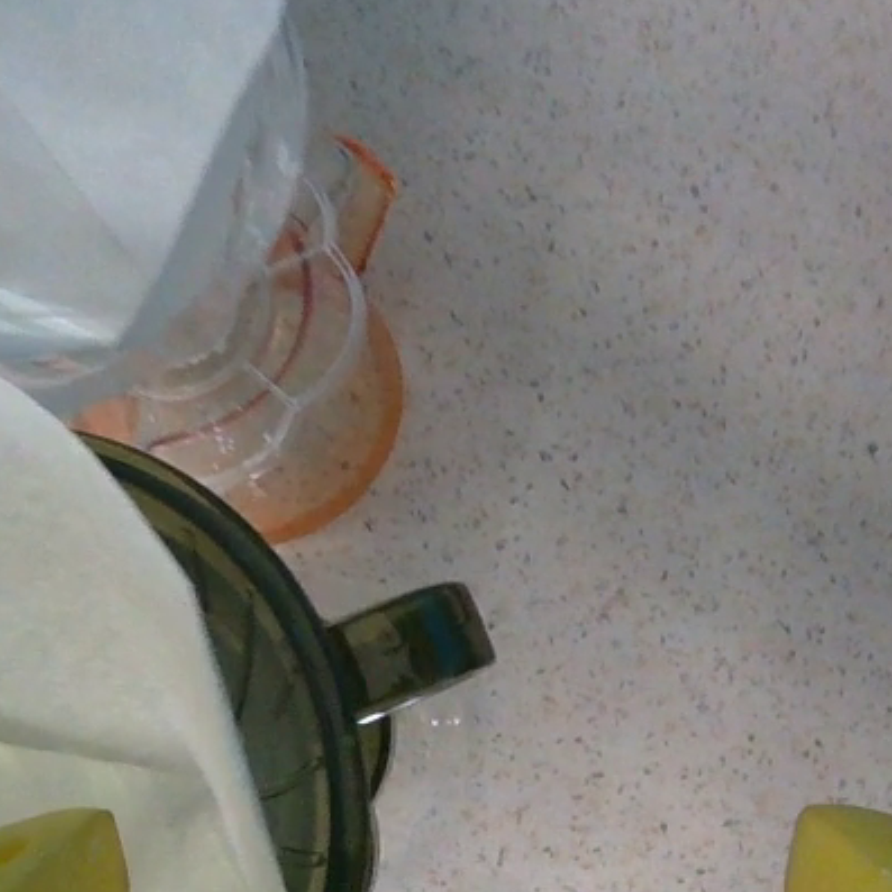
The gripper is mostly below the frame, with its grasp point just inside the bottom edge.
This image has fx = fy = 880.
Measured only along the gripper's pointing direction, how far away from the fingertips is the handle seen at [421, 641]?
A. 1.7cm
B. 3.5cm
B.

